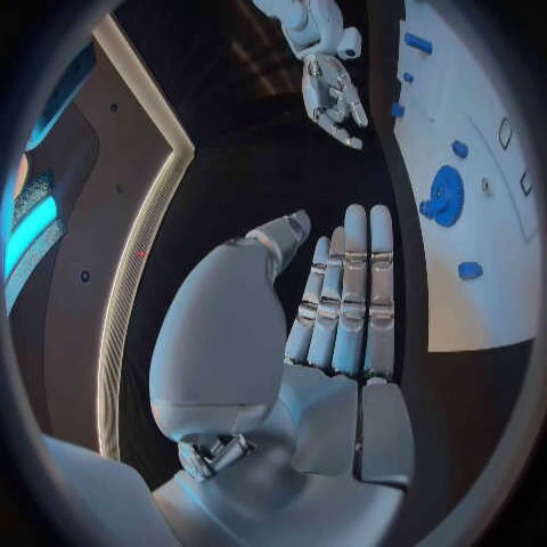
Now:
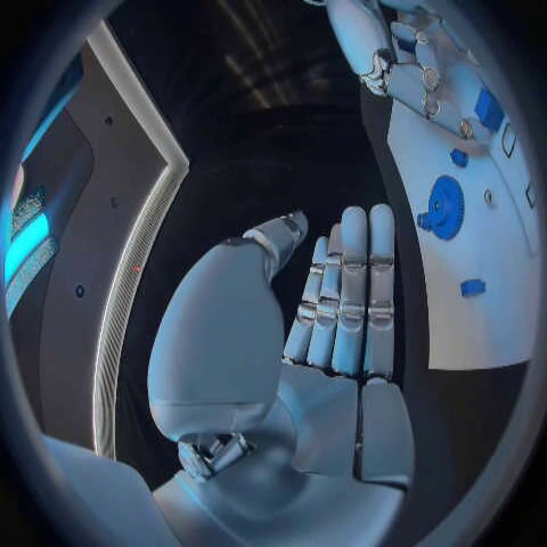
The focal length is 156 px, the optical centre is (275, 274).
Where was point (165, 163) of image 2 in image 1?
[171, 149]
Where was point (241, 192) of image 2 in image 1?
[246, 177]
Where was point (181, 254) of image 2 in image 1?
[187, 239]
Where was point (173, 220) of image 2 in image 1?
[179, 205]
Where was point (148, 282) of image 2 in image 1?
[153, 266]
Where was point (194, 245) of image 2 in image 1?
[199, 230]
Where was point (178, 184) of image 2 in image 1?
[183, 169]
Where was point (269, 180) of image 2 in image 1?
[275, 167]
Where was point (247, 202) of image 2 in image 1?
[253, 188]
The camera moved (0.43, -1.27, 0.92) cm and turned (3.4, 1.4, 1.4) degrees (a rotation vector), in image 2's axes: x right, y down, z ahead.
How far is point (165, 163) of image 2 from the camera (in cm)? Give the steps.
Same point in image 1: (171, 149)
Lens distortion: too large to triangulate
Depth ≈ 112.9 cm
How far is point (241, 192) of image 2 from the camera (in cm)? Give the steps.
Same point in image 1: (246, 177)
Lens distortion: too large to triangulate
Depth ≈ 93.9 cm
